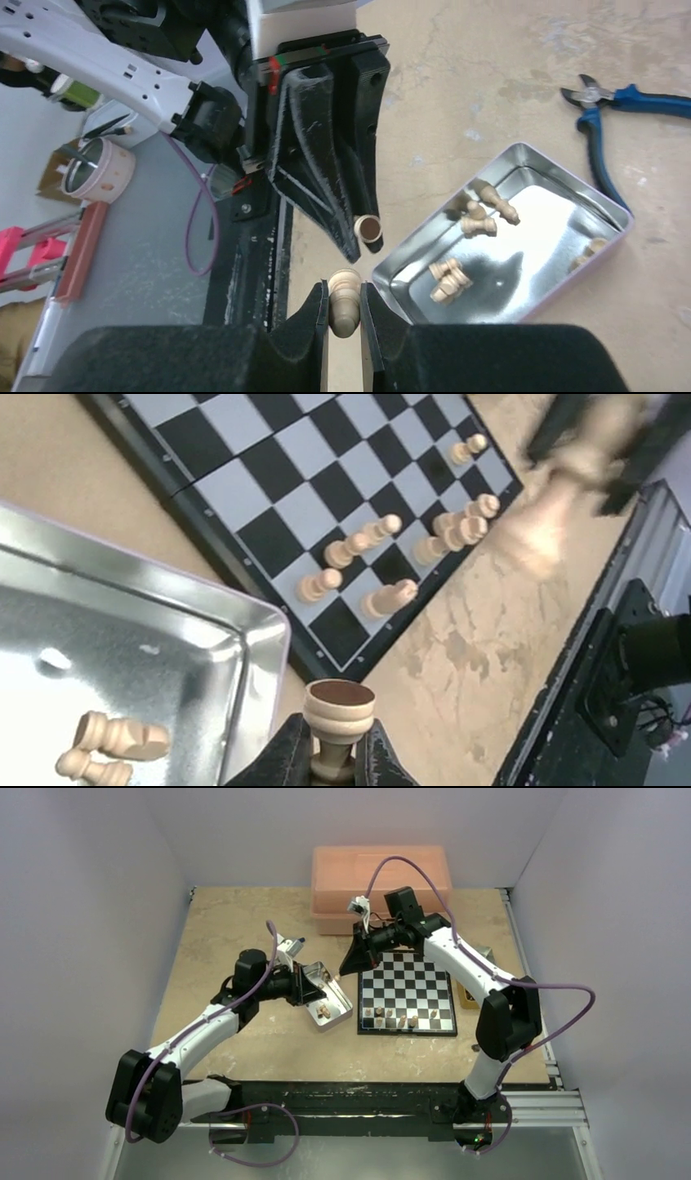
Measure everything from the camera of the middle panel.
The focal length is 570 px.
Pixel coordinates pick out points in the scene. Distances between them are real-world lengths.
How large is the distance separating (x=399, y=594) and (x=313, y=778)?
0.222m

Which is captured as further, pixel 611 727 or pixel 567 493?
pixel 611 727

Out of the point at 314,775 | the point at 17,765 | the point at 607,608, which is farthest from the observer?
the point at 607,608

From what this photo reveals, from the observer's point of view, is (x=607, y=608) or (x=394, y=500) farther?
(x=607, y=608)

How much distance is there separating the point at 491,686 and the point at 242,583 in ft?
0.708

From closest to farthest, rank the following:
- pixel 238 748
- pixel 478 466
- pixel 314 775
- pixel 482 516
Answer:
pixel 314 775 < pixel 238 748 < pixel 482 516 < pixel 478 466

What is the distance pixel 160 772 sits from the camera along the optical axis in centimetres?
25.8

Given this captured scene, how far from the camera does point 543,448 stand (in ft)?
0.377

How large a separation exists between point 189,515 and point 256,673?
8.8 cm

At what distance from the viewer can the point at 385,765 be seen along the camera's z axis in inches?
4.08

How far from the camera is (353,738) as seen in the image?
117mm

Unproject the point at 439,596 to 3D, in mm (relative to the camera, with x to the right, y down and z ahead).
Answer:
(69, 6, 409)

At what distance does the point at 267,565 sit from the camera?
30.9 centimetres

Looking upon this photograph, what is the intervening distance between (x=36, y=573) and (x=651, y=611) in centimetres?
56.3

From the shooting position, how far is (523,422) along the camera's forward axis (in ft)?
1.794

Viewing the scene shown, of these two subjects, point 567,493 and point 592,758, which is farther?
point 592,758

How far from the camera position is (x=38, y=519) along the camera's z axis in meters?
0.218

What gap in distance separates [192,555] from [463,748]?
0.728ft

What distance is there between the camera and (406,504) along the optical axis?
390 mm

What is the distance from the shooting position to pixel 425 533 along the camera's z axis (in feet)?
1.289

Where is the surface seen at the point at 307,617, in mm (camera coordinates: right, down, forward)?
(-21, 16, 315)

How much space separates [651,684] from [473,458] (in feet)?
0.859

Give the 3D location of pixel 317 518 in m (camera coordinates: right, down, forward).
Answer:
(-0.016, -0.042, 0.339)
